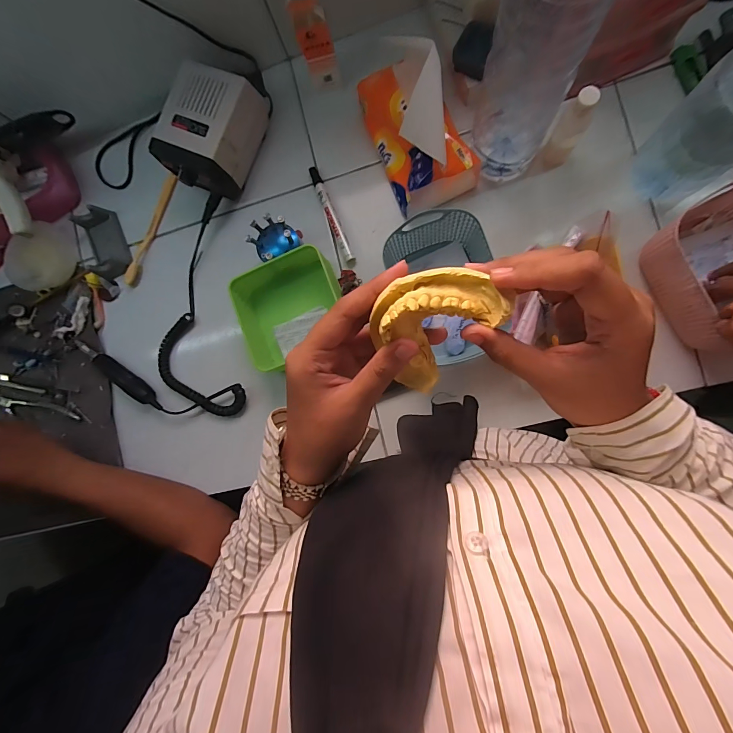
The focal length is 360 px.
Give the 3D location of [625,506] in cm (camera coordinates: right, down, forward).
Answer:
(12.9, 7.0, 18.0)

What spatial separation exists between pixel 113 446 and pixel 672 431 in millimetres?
670

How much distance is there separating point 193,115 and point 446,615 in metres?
0.578

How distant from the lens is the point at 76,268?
1.850 ft

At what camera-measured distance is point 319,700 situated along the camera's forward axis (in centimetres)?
13.6

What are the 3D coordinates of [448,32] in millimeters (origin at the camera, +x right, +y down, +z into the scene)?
(106, -432, 470)

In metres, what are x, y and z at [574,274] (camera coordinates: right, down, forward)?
(0.094, -0.041, 0.164)

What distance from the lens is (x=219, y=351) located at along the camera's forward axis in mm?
537

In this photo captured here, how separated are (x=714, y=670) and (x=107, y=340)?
0.691m

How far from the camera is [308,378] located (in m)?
0.211

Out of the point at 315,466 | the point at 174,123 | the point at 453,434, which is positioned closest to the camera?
the point at 315,466

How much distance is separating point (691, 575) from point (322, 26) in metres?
0.587

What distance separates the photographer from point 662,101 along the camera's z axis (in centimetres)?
44.9

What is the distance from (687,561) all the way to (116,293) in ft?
2.261

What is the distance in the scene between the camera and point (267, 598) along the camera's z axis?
0.184m

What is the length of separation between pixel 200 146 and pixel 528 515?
0.526m

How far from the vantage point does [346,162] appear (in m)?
0.514

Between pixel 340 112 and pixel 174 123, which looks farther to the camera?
pixel 340 112

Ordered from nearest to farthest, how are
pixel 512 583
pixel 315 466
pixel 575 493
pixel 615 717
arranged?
1. pixel 615 717
2. pixel 512 583
3. pixel 575 493
4. pixel 315 466

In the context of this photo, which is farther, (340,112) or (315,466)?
(340,112)

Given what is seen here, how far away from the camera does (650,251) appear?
420 mm

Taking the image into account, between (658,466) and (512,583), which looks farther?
(658,466)

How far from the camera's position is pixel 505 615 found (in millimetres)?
152
